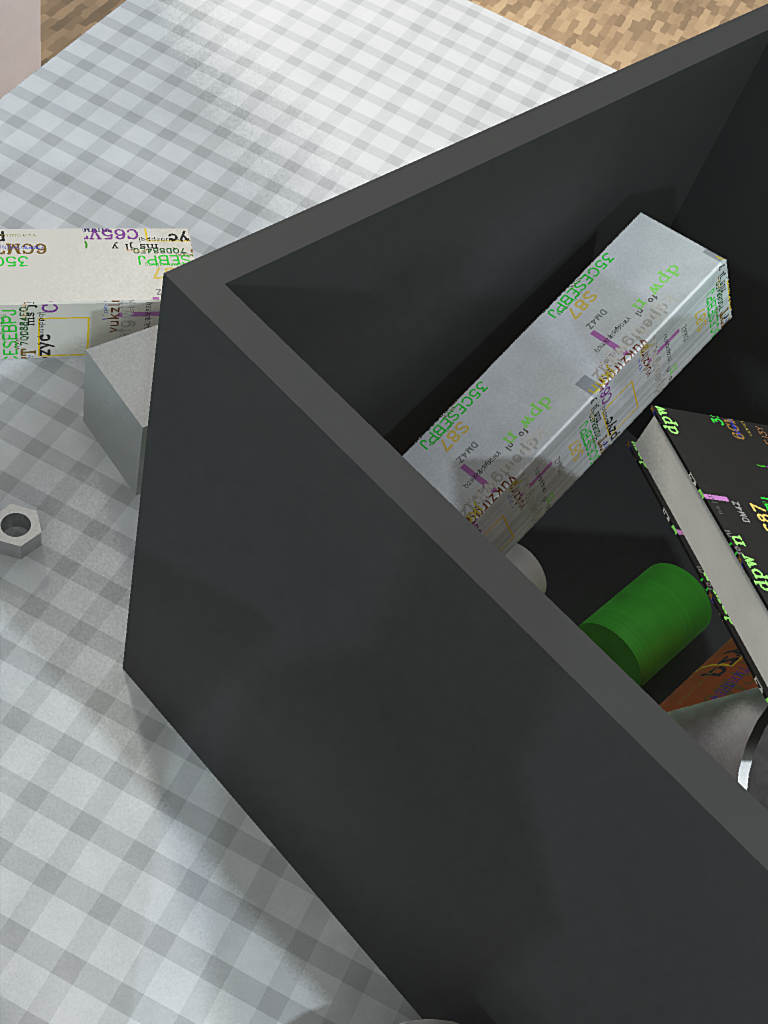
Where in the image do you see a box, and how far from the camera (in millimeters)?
(575,379), 448 millimeters

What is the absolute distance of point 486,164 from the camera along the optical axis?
383 millimetres

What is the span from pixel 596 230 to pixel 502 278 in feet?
0.195

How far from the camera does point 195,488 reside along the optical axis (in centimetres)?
36.9

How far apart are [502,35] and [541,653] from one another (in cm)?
66.2

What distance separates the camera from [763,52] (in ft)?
1.583

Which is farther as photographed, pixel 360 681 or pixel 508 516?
pixel 508 516

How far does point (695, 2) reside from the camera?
2.167 m

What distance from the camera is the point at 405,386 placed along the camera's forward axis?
46.5cm

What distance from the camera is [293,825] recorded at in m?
0.442

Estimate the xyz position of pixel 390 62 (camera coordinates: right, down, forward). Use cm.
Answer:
(0.4, -29.1, 78.6)

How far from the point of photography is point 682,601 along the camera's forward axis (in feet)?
1.737

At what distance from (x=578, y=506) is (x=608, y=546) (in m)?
0.025

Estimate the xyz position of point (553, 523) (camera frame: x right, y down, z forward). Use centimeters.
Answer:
(8.2, 0.6, 58.7)

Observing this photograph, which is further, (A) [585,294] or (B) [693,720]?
(A) [585,294]

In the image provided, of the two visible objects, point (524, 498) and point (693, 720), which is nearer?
point (693, 720)

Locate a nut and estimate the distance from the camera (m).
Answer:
[23, 521], 0.520 m

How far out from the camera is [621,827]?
291 mm

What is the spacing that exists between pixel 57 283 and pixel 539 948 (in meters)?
0.368
